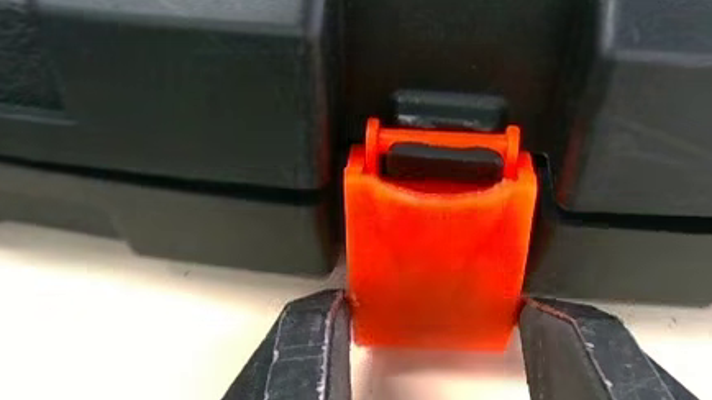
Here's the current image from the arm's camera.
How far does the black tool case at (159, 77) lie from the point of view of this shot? 8.4 centimetres.
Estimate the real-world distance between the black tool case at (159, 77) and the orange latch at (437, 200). 4.0 centimetres.
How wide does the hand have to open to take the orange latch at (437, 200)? 2.6 centimetres.
